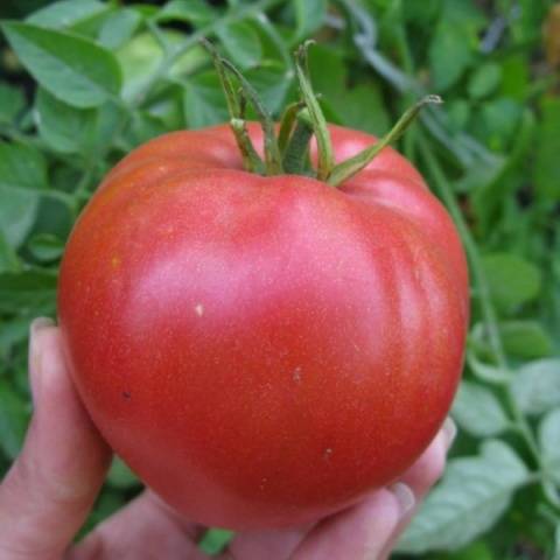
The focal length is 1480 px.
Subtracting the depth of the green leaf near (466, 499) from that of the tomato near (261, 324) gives -13 centimetres.
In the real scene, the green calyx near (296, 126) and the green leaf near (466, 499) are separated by 16 centimetres, point to point.
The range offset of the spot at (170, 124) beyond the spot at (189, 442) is 12 centimetres.
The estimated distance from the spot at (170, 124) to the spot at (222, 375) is 15 centimetres.
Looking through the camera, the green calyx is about 37 centimetres away.
